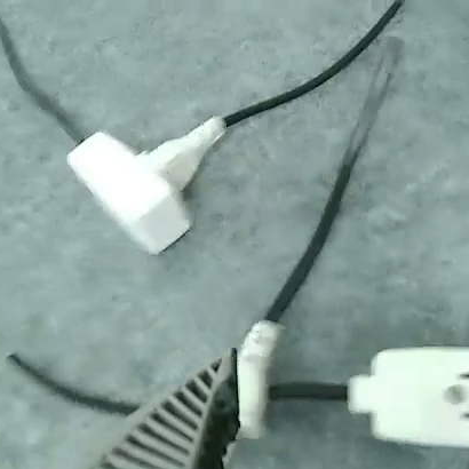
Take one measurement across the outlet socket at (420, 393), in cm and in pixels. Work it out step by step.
Actual size ≈ 3.0 cm
Edge pixels: (418, 444), (423, 348)
Apparent size = √((423 - 418)² + (444 - 348)²) = 96 px
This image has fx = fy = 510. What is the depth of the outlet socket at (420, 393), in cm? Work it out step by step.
Depth = focal length · actual size / apparent size = 510 · 3.0 / 96 = 15.9 cm
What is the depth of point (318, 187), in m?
0.22
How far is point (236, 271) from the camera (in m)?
0.21
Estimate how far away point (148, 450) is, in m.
0.09
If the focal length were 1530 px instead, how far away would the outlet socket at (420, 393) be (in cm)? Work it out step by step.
Depth = focal length · actual size / apparent size = 1530 · 3.0 / 96 = 47.8 cm
